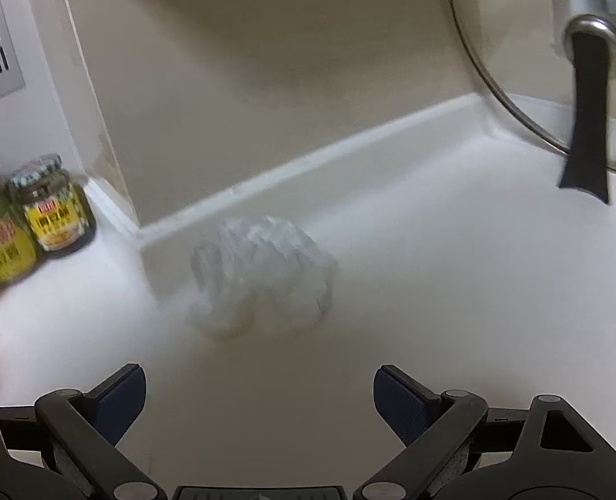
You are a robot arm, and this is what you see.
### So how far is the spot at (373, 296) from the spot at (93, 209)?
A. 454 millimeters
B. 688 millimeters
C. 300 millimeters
C

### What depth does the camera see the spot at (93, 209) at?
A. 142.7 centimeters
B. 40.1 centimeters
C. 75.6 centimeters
B

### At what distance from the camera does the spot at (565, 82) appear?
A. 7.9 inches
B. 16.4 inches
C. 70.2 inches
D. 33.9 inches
B

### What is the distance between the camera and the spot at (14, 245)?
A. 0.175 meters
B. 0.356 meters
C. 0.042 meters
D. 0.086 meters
B

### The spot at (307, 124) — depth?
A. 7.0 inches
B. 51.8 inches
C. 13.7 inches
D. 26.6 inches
C

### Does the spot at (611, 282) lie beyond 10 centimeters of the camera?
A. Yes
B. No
A

